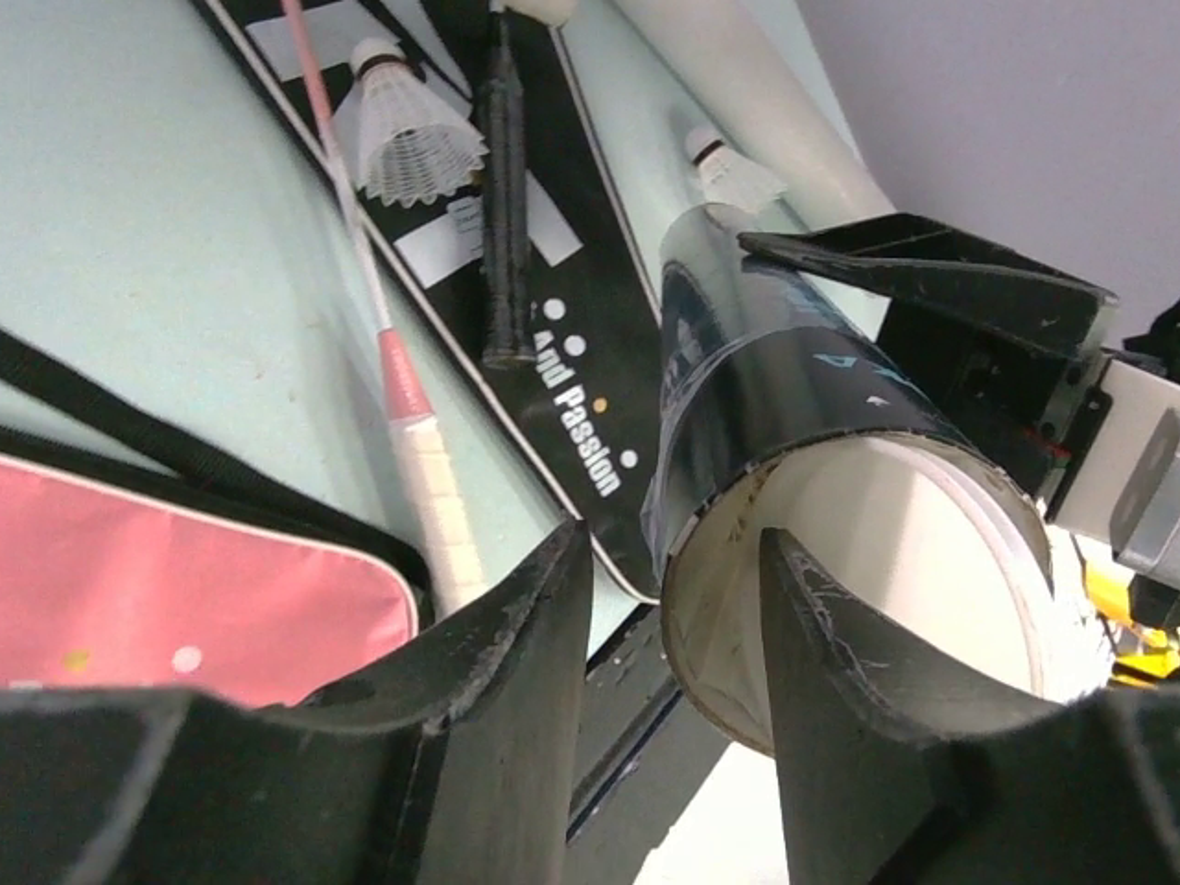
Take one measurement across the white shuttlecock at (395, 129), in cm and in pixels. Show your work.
Real size ≈ 5.2 cm
Edge pixels: (358, 166), (434, 93)
Size in pixels = √((434 - 358)² + (166 - 93)²) = 105 px
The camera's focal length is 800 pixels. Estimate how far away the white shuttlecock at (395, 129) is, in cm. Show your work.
Depth = focal length × real size / size in pixels = 800 × 5.2 / 105 = 39.6 cm
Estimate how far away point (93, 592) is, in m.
0.304
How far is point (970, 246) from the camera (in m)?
0.283
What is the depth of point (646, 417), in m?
0.504
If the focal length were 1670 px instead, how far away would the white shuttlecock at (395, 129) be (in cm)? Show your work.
Depth = focal length × real size / size in pixels = 1670 × 5.2 / 105 = 82.7 cm
